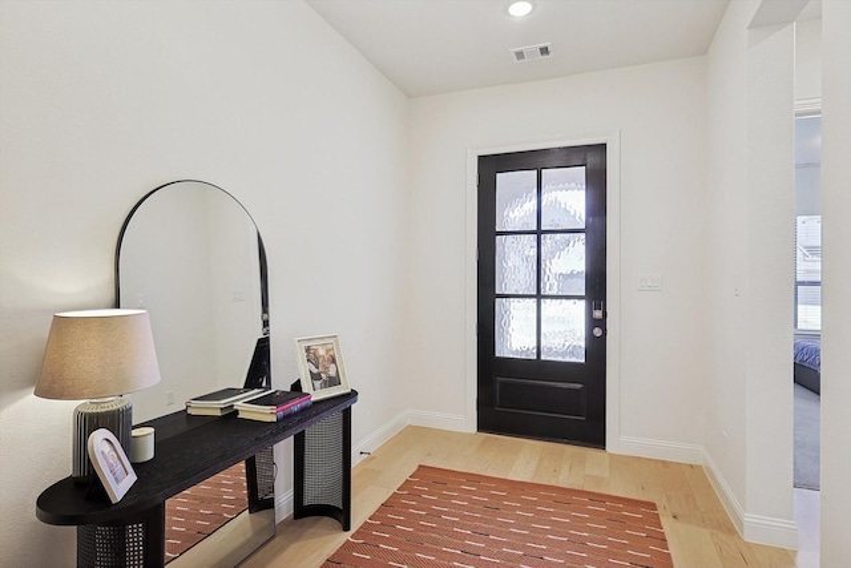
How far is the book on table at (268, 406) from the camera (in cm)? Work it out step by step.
Edges: (240, 418), (309, 394)
True span ≈ 29.5 cm
Apparent span = sqrt((309 - 240)^2 + (418 - 394)^2) = 73 px
Focal length ≈ 470 px
Depth = focal length * true span / apparent span = 470 * 29.5 / 73 = 189.9 cm
